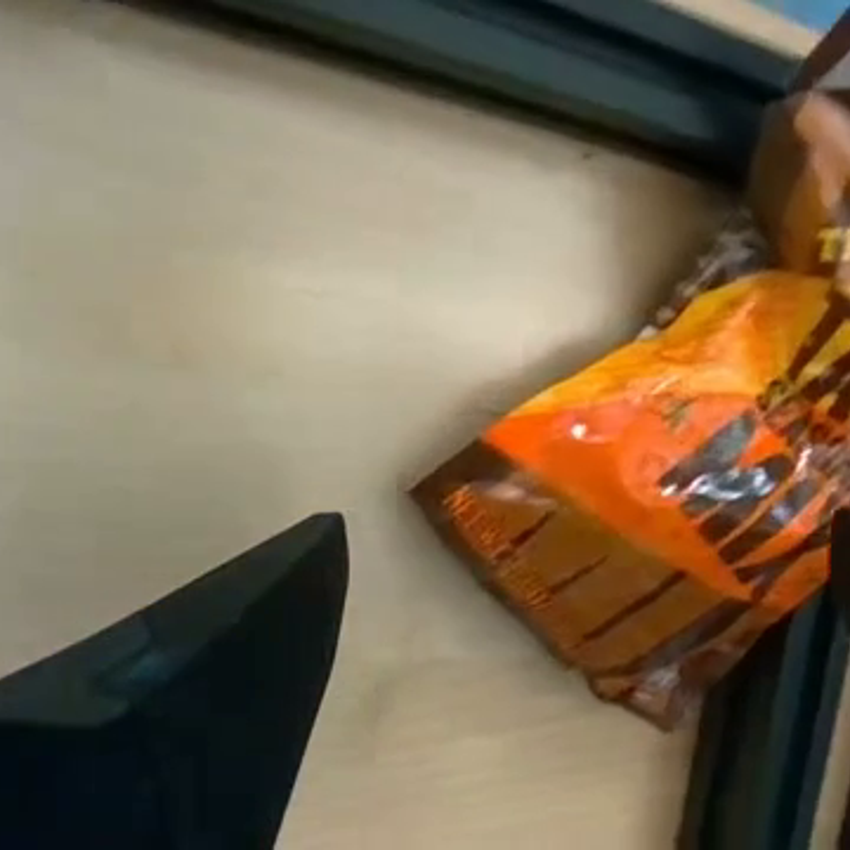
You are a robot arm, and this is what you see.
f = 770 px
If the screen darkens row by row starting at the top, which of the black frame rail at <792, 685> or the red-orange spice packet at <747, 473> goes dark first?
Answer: the red-orange spice packet
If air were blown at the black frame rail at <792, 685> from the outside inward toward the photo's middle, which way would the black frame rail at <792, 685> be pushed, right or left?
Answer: left
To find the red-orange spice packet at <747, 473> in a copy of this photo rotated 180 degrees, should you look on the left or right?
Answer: left
